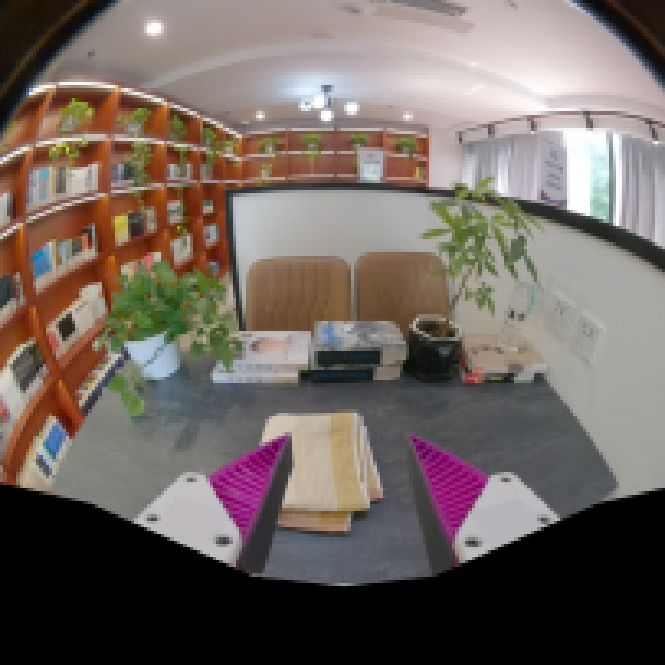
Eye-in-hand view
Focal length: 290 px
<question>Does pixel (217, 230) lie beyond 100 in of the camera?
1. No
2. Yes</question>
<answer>2. Yes</answer>
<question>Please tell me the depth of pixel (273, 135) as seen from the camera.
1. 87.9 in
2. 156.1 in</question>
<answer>2. 156.1 in</answer>
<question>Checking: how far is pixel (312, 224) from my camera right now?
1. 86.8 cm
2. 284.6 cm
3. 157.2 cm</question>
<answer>3. 157.2 cm</answer>
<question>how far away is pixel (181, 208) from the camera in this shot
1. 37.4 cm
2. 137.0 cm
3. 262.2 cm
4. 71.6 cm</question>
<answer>3. 262.2 cm</answer>
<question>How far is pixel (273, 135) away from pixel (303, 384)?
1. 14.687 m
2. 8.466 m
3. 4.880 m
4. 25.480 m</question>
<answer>3. 4.880 m</answer>
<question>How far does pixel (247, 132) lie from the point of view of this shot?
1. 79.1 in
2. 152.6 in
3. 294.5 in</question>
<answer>2. 152.6 in</answer>
